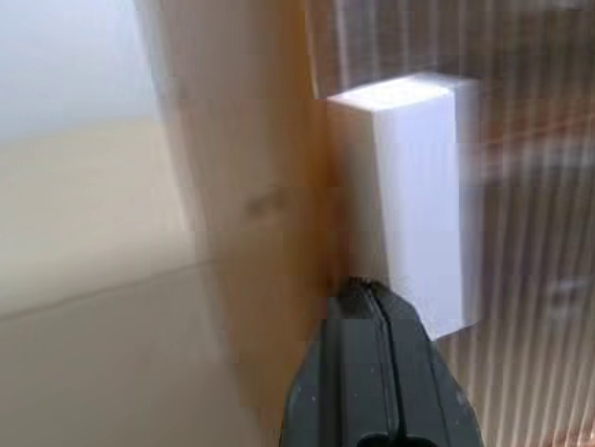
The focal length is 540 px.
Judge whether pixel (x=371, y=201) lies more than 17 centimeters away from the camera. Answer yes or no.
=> no
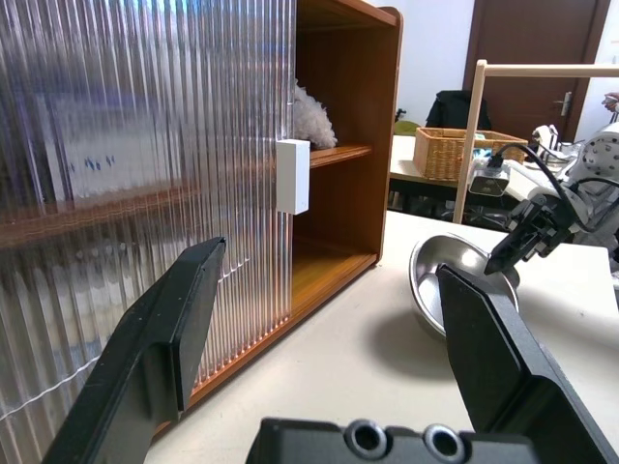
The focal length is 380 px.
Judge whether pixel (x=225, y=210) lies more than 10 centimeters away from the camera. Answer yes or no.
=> yes
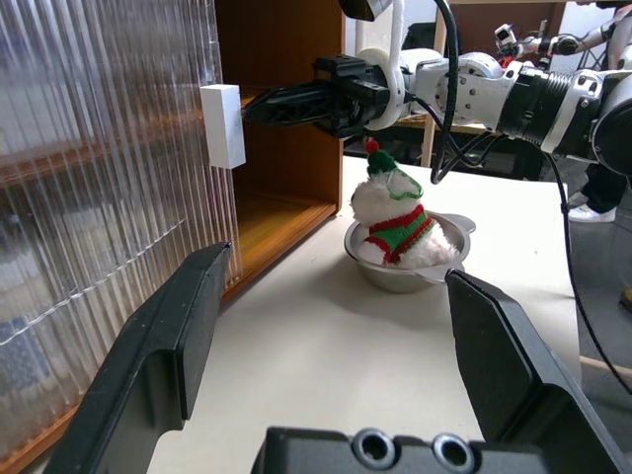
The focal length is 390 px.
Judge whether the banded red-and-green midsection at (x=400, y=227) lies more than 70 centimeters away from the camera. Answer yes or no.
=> no
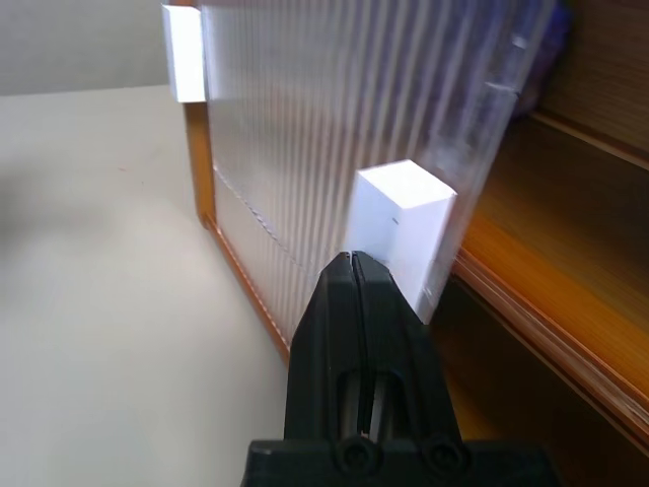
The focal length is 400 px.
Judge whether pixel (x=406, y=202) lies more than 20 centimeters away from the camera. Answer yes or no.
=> no
